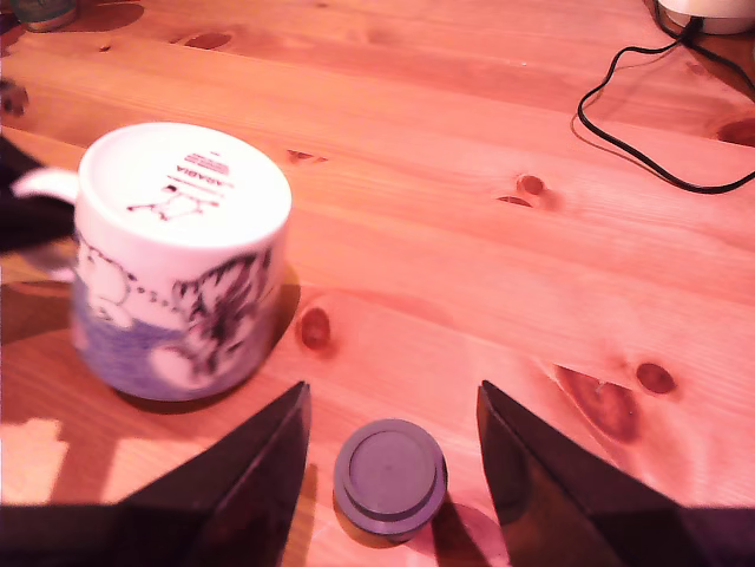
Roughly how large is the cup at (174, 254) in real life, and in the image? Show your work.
Actual size ≈ 11.3 cm
Endpoints: (115, 132), (237, 383)
Size in the image = √((237 − 115)² + (383 − 132)²) = 279 px
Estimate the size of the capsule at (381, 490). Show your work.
Actual size ≈ 3.7 cm
Endpoints: (356, 527), (424, 430)
Size in the image = √((424 − 356)² + (527 − 430)²) = 118 px
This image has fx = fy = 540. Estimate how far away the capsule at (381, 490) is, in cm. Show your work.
Depth = focal length × actual size / size in the image = 540 × 3.7 / 118 = 16.9 cm
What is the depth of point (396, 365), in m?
0.25
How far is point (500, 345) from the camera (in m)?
0.25
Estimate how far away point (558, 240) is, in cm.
28.8
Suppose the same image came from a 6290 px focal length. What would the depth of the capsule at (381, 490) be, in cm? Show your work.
Depth = focal length × actual size / size in the image = 6290 × 3.7 / 118 = 197.2 cm
